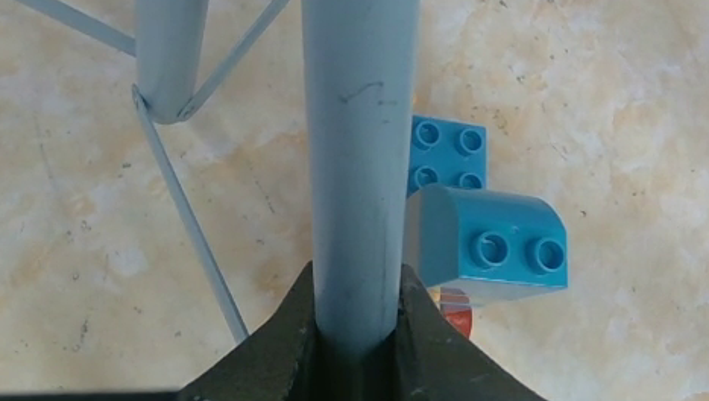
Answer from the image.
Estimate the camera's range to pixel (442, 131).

22.7 cm

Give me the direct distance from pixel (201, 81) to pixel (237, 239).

6.8 cm

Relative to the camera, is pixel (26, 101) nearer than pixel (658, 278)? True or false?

True

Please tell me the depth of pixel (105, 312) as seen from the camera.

24.5 cm

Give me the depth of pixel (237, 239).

26.6 cm

